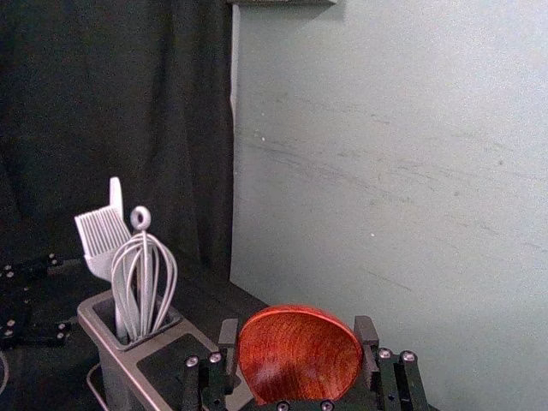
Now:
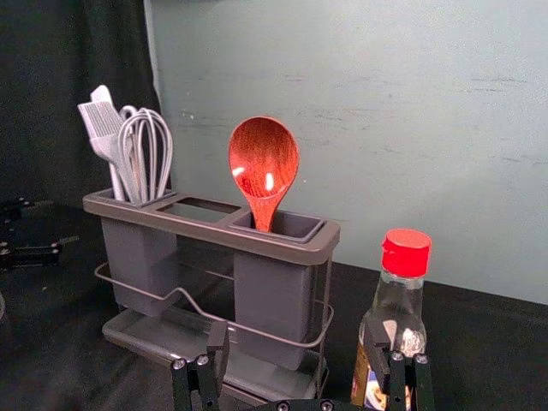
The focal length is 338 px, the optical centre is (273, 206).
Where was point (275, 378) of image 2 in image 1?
out of view
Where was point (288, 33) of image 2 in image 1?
[382, 67]
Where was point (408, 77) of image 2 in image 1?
[531, 145]
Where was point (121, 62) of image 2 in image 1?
[200, 75]
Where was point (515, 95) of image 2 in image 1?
out of view
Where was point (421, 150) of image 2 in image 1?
[529, 237]
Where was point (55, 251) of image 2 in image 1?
[60, 335]
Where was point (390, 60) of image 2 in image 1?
[509, 119]
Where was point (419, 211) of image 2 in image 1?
[509, 307]
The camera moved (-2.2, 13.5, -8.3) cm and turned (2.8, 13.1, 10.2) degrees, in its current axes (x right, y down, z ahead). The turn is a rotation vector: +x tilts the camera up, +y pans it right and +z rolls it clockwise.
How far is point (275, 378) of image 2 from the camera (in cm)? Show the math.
Match in image 1: out of view, so can't triangulate
Depth by eye ≈ 29.9 cm
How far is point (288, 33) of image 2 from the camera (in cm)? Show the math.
Match in image 1: (382, 67)
Lens distortion: small
With the camera's turn undone = (382, 67) rotated by (-2.8, -13.1, -10.2) degrees = (277, 81)
Disparity in y = 81 − 33 = 48 px
Pixels from centre = 81 − 206 = -125 px
Depth = (focal length × move down − pixels from centre × move ahead) ÷ disparity = (338 × 13.5 − (-125) × (-8.3)) ÷ 48 = (4563 − 1037.5) ÷ 48 = 3525.5 ÷ 48 = 73.4 cm
